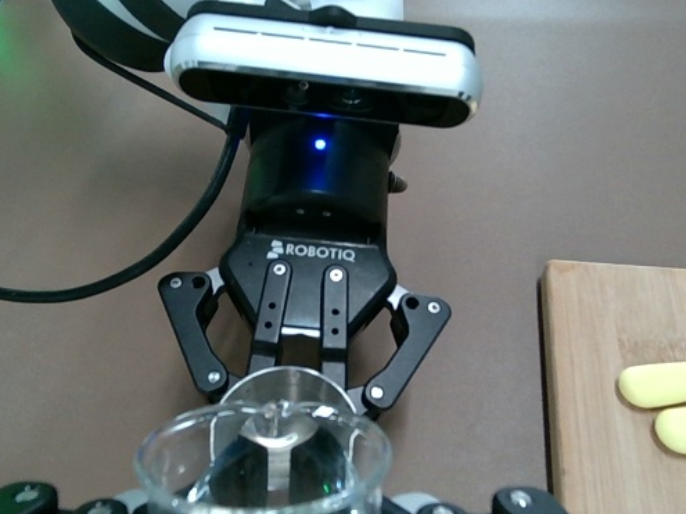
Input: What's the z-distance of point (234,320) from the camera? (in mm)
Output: 346
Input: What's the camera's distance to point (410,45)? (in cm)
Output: 16.5
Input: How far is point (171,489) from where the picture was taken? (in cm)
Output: 10.5
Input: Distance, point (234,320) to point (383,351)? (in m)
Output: 0.098
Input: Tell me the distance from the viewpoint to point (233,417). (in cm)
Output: 12.7
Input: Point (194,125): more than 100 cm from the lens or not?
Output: no
